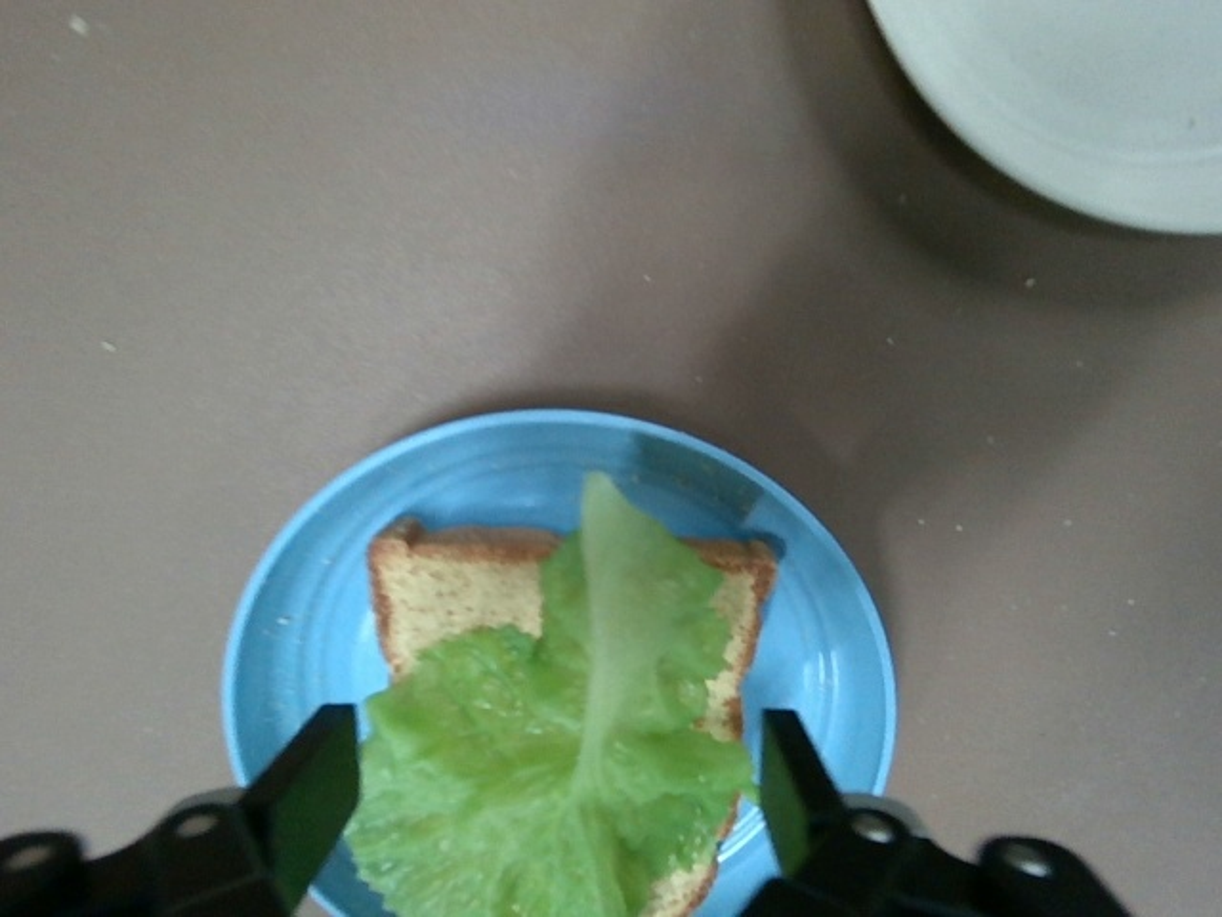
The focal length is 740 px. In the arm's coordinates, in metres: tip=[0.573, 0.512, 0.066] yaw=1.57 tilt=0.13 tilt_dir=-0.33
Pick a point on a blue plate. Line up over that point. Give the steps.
Blue plate: at (308, 612)
Going straight down, the gripper lands at: (566, 730)
Error right in the picture: about -0.082 m
Error up in the picture: about 0.003 m
Picture right, in the arm's axes = (cos(yaw), sin(yaw)) = (cos(1.57), sin(1.57)) = (0.001, 1.000)
Picture up, in the arm's axes = (-sin(yaw), cos(yaw)) = (-1.000, 0.001)
Move = error right * picture right + error up * picture up = -0.082 * (0.001, 1.000) + 0.003 * (-1.000, 0.001) = (-0.003, -0.082) m
Goal = tip + move = (0.573, 0.512) + (-0.003, -0.082) = (0.570, 0.430) m
Length of the move = sqrt((-0.003)^2 + (-0.082)^2) = 0.082 m
Lined up already (within 0.02 m)? 0.082 >= 0.02, so no
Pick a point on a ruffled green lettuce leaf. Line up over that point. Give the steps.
Ruffled green lettuce leaf: at (575, 747)
Going straight down, the gripper lands at: (566, 730)
Error right in the picture: about 0.003 m
Error up in the picture: about 0.004 m
Picture right, in the arm's axes = (cos(yaw), sin(yaw)) = (cos(1.57), sin(1.57)) = (0.001, 1.000)
Picture up, in the arm's axes = (-sin(yaw), cos(yaw)) = (-1.000, 0.001)
Move = error right * picture right + error up * picture up = 0.003 * (0.001, 1.000) + 0.004 * (-1.000, 0.001) = (-0.004, 0.003) m
Goal = tip + move = (0.573, 0.512) + (-0.004, 0.003) = (0.569, 0.515) m
Length of the move = sqrt((-0.004)^2 + 0.003^2) = 0.005 m
Lined up already (within 0.02 m)? 0.005 < 0.02, so yes
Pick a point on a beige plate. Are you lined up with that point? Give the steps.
Beige plate: at (1070, 98)
Going straight down, the gripper lands at: (566, 730)
Error right in the picture: about 0.125 m
Error up in the picture: about 0.140 m
Picture right, in the arm's axes = (cos(yaw), sin(yaw)) = (cos(1.57), sin(1.57)) = (0.001, 1.000)
Picture up, in the arm's axes = (-sin(yaw), cos(yaw)) = (-1.000, 0.001)
Move = error right * picture right + error up * picture up = 0.125 * (0.001, 1.000) + 0.140 * (-1.000, 0.001) = (-0.140, 0.125) m
Goal = tip + move = (0.573, 0.512) + (-0.140, 0.125) = (0.433, 0.637) m
Length of the move = sqrt((-0.140)^2 + 0.125^2) = 0.188 m
Lined up (within 0.02 m)? 0.188 >= 0.02, so no
